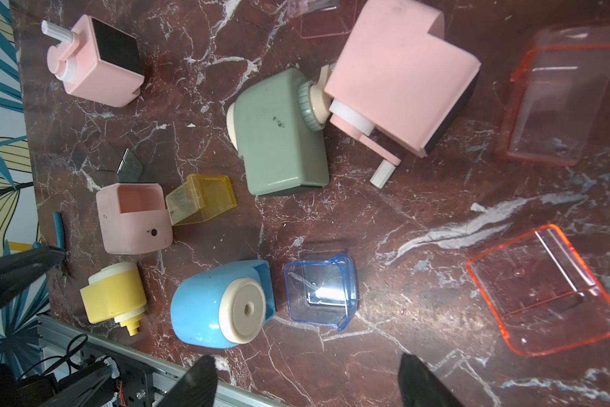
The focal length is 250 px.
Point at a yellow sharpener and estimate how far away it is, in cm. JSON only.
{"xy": [113, 293], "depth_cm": 33.9}
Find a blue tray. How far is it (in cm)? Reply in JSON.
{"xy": [320, 292], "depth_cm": 24.6}
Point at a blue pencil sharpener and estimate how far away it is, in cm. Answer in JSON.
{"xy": [213, 303], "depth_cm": 19.8}
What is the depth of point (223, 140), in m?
0.28
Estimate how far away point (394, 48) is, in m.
0.15
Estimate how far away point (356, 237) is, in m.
0.23
